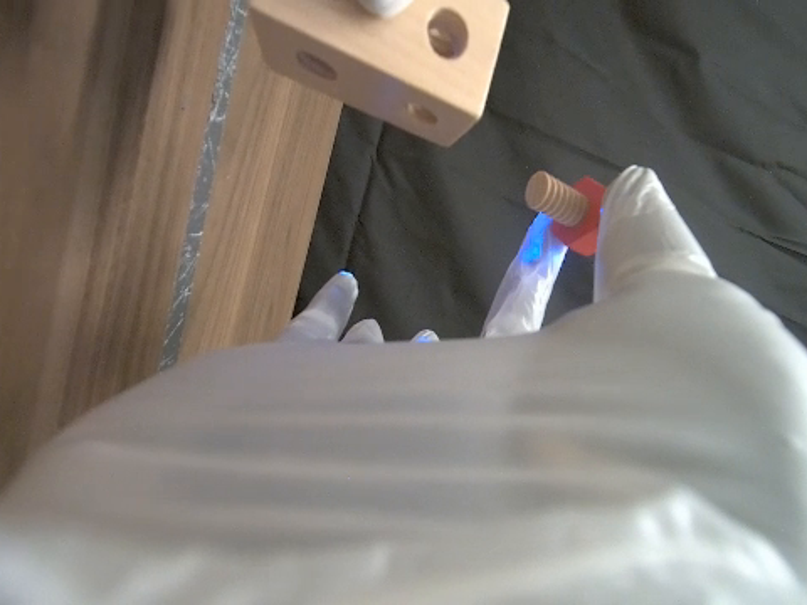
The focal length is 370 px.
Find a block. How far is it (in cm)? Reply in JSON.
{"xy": [384, 59], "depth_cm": 9.2}
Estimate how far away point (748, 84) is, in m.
0.545
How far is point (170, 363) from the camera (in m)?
0.242
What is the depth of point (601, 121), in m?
0.524
